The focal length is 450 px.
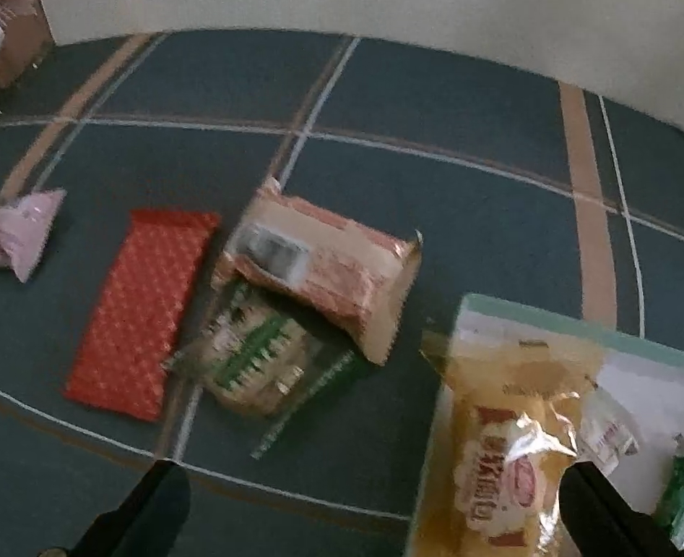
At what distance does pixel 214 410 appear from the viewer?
7.98 inches

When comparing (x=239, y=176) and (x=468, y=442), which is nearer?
(x=468, y=442)

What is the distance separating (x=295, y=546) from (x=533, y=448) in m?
0.11

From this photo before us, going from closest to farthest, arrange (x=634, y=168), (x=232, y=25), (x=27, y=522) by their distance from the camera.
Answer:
(x=27, y=522), (x=634, y=168), (x=232, y=25)

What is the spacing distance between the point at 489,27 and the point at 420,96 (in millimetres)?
114

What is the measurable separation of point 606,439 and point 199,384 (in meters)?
0.20

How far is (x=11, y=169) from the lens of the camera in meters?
0.30

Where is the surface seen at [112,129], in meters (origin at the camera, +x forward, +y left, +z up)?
(0.315, 0.188, 0.127)

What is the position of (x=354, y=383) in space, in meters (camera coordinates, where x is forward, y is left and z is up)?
(0.211, -0.006, -0.050)

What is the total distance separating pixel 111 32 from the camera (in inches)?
16.07

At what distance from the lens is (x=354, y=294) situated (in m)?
0.20

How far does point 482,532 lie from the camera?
0.13m

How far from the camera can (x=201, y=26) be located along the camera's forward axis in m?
0.40

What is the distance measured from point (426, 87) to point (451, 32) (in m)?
0.08

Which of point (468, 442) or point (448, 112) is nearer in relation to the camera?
point (468, 442)

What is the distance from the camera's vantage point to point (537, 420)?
0.474 feet

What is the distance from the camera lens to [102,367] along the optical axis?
0.678ft

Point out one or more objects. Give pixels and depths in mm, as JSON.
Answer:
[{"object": "yellow cake pack", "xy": [508, 486], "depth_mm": 135}, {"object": "pink-orange pack", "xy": [323, 269], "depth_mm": 204}, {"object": "small pink pack", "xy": [6, 233], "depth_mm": 222}, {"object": "green-white pack", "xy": [258, 356], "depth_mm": 196}, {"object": "red flat pack", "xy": [143, 312], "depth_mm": 220}]
